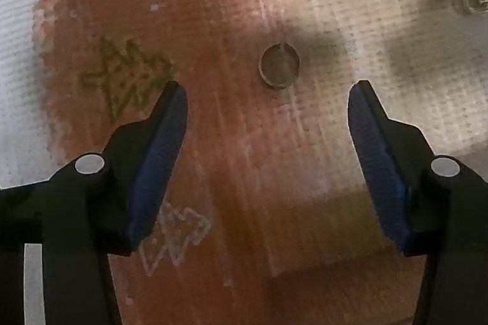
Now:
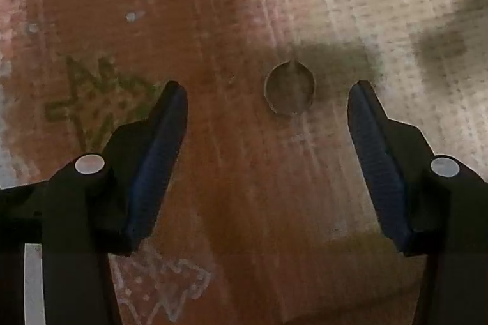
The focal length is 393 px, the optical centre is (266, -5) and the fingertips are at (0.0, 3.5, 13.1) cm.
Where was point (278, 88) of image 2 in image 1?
[271, 65]
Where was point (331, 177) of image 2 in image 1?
[313, 141]
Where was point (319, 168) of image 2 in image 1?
[303, 133]
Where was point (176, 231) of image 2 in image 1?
[183, 182]
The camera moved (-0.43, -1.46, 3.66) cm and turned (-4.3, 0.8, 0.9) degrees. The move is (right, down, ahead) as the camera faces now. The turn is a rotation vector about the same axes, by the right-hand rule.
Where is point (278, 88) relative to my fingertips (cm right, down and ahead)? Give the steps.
Match in image 1: (271, 65)
Lens distortion: small
With the camera's turn undone = (271, 65) rotated by (4.3, -0.8, -0.9) degrees = (266, 35)
Parallax in y = 35 - 88 = -53 px
Pixels from centre = 35 - (-5) = 40 px
Depth = (focal length * move down - pixels from centre * move ahead) / parallax = (393 * (-1.46) - 40 * 3.66) / (-53) = (-573.78 - 146.4) / (-53) = -720.18 / (-53) = 13.6 cm
Right of the camera = (x - centre x) * depth / focal length = (278 - 266) * 13.6 / 393 = 0.4 cm
Down from the camera = (y - centre y) * depth / focal length = (88 - (-5)) * 13.6 / 393 = 3.2 cm
Offset = (right, down, depth) - fingertips = (0.4, 3.2, 13.6) - (0.0, 3.5, 13.1) = (0.4, -0.3, 0.5) cm
Between the fingers? maybe
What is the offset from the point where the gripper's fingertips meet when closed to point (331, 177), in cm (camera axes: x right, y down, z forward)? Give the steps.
Match in image 1: (313, 141)
Lens distortion: too large to triangulate
Depth by eye ~ 12.8 cm
Right of the camera ~ 2.3 cm
Down from the camera ~ 6.5 cm
Offset = (right, down, depth) - fingertips = (2.3, 6.5, 12.8) - (0.0, 3.5, 13.1) = (2.3, 3.0, -0.3) cm
Between the fingers? no
